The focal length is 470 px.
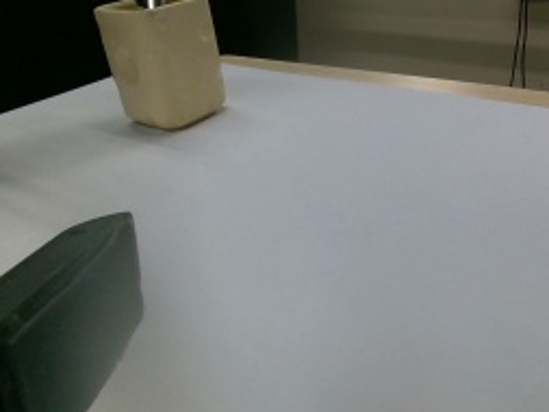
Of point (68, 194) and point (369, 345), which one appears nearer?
point (369, 345)

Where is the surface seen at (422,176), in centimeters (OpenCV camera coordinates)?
(10.2, -2.0, 31.6)

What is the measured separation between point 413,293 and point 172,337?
116mm

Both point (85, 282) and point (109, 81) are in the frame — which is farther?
point (109, 81)

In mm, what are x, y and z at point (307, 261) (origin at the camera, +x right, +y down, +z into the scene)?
(18, 30, 258)

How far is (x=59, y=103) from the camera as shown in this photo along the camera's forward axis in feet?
1.885

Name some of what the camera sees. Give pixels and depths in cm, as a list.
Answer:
- holder (161, 59): 41.0 cm

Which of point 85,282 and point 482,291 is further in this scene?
point 482,291

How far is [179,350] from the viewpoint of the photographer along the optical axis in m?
0.219

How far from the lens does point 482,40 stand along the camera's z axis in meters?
1.380

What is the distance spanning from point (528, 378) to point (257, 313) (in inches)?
4.80

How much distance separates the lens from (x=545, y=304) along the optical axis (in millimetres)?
205

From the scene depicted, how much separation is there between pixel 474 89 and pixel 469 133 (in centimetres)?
16.4

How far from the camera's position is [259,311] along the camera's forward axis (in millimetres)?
232

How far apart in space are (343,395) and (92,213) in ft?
0.741

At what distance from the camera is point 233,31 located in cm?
127.7

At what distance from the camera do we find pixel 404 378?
186 millimetres

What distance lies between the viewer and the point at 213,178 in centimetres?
35.7
